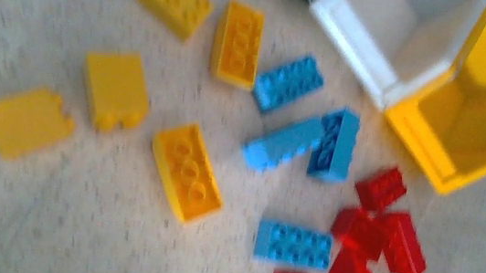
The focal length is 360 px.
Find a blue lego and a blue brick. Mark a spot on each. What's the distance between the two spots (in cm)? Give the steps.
Blue lego: pixel (329, 163), depth ~ 30.5 cm
Blue brick: pixel (285, 84), depth ~ 29.5 cm
Offset across the image ~ 7.6 cm
Depth offset = 30.5 - 29.5 = 1.0 cm
Straight-line distance = sqrt(offset across the image**2 + depth offset**2) = sqrt(7.6**2 + 1.0**2) = 7.7 cm
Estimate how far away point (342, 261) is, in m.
0.321
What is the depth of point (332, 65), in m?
0.350
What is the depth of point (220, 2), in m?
0.292
